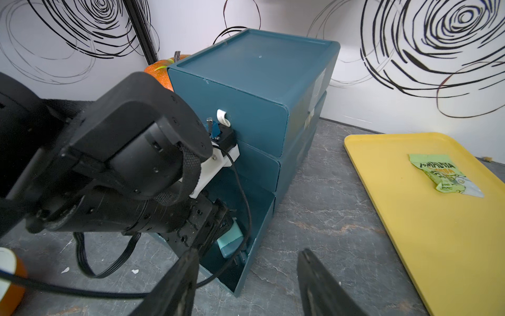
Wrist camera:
### How much further along its pointing direction must the tool tip go to reach the level of the yellow tray @ [446, 229]?
16.5 centimeters

### Which direction and how far sideways to align the fingertips with the yellow tray @ [446, 229]?
right 34.8 centimeters

